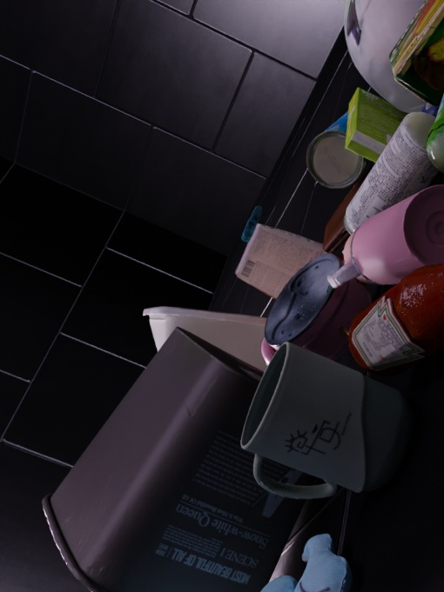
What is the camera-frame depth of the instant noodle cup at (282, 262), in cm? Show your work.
Edge pixels: (257, 224), (320, 255)
Real span across the view ≈ 9.4 cm
Span in pixels = √((320 - 257)² + (255 - 224)²) = 70 px
Focal length ≈ 800 px
Distance = focal length · real span / span in pixels = 800 · 9.4 / 70 = 107.4 cm
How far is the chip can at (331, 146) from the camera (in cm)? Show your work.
Edge pixels: (326, 128), (348, 187)
Real span across the view ≈ 8.1 cm
Span in pixels = √((348 - 326)² + (187 - 128)²) = 63 px
Distance = focal length · real span / span in pixels = 800 · 8.1 / 63 = 102.9 cm
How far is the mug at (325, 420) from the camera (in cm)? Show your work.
Edge pixels: (250, 401), (400, 462)
Real span across the view ≈ 11.9 cm
Span in pixels = √((400 - 250)² + (462 - 401)²) = 162 px
Distance = focal length · real span / span in pixels = 800 · 11.9 / 162 = 58.8 cm
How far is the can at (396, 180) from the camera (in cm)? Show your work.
Edge pixels: (428, 113), (350, 234)
Real span across the view ≈ 14.8 cm
Span in pixels = √((428 - 350)² + (234 - 113)²) = 144 px
Distance = focal length · real span / span in pixels = 800 · 14.8 / 144 = 82.2 cm
